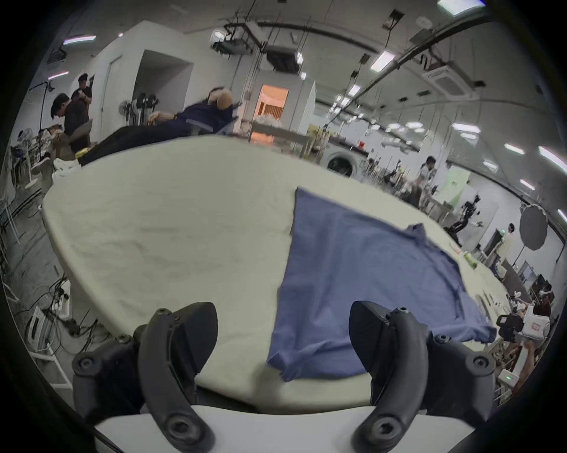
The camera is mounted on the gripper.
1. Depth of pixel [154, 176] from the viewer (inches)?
13.4 inches
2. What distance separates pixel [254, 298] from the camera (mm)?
189 millimetres
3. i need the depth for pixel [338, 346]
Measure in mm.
164 millimetres
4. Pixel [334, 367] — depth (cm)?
14.1 centimetres
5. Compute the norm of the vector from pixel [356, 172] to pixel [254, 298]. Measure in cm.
230.9 centimetres
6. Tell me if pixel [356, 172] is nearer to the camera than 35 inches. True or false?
false
